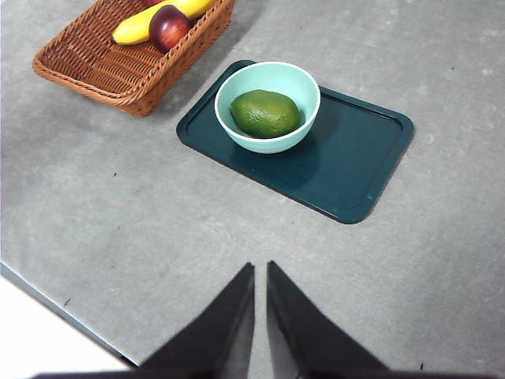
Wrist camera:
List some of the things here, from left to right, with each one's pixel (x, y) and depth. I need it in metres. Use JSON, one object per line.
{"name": "brown wicker basket", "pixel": [84, 58], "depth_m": 0.547}
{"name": "yellow banana", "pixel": [134, 30], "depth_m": 0.533}
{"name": "dark red apple", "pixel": [169, 24], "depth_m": 0.499}
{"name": "green avocado", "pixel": [259, 114], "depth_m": 0.404}
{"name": "light green bowl", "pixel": [288, 79], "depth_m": 0.434}
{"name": "dark green tray", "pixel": [350, 151], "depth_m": 0.422}

